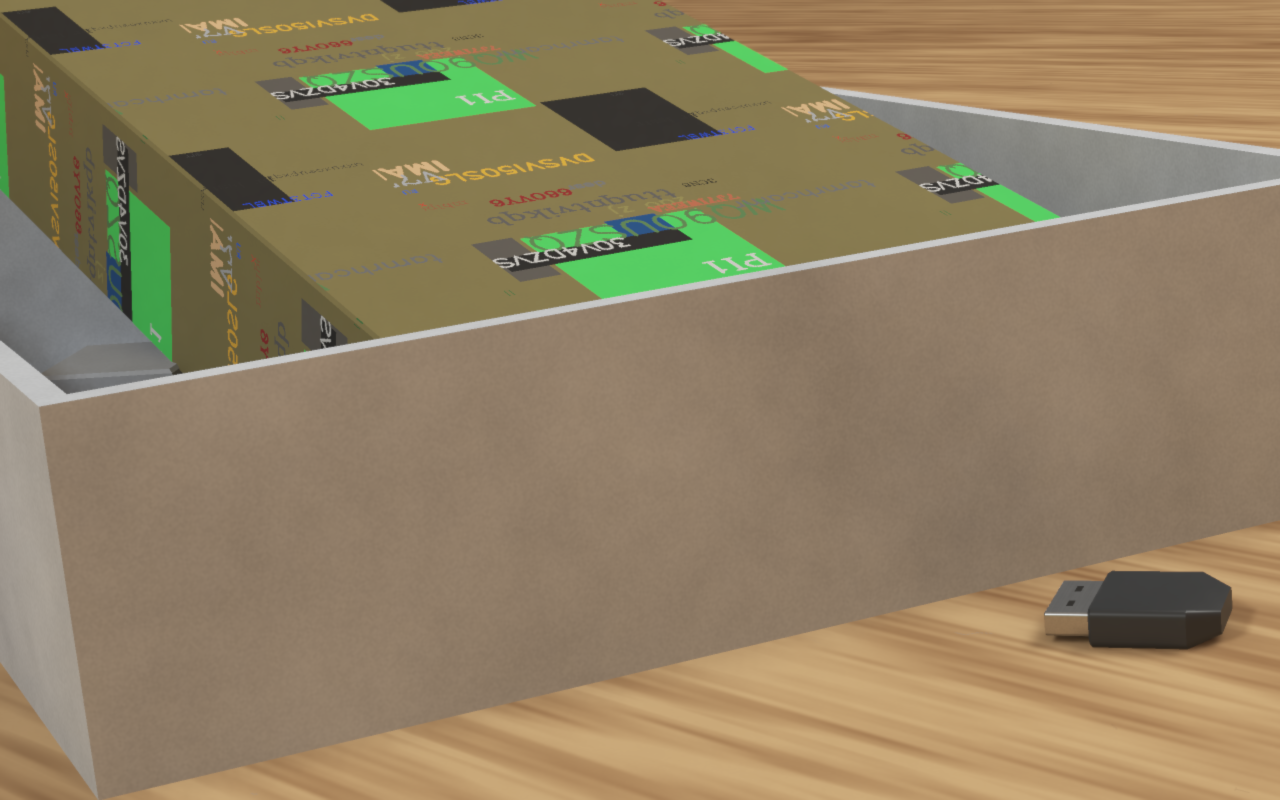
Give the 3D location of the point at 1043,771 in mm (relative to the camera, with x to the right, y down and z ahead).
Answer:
(70, 64, 455)

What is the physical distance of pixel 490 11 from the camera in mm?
769

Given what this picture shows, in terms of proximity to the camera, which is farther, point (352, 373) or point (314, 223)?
point (314, 223)

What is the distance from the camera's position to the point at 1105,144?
672 millimetres

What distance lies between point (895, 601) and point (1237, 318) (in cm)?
10.0

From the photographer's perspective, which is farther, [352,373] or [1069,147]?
[1069,147]

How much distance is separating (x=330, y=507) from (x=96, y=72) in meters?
0.25

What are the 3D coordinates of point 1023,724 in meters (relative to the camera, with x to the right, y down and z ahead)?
(0.070, 0.059, 0.478)

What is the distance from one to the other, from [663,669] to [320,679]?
7.1 centimetres

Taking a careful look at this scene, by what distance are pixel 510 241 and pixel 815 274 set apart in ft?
0.36

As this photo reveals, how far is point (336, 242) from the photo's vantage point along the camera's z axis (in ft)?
1.99

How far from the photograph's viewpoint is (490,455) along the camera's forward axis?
50.5cm

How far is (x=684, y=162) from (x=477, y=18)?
0.12 m

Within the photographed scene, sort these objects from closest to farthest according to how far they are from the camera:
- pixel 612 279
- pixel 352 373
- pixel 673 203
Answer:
pixel 352 373, pixel 612 279, pixel 673 203

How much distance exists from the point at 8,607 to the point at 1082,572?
226 millimetres

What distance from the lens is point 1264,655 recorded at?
1.643 feet

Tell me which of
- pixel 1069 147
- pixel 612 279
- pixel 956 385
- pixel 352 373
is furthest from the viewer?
pixel 1069 147

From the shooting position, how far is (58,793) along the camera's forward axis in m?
0.49

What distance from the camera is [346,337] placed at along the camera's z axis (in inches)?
22.59

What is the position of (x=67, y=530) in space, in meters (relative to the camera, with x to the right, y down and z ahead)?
(-0.103, 0.024, 0.474)

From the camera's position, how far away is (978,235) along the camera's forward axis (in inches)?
21.42

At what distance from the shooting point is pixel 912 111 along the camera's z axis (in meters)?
0.76

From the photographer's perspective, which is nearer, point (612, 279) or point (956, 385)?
point (956, 385)
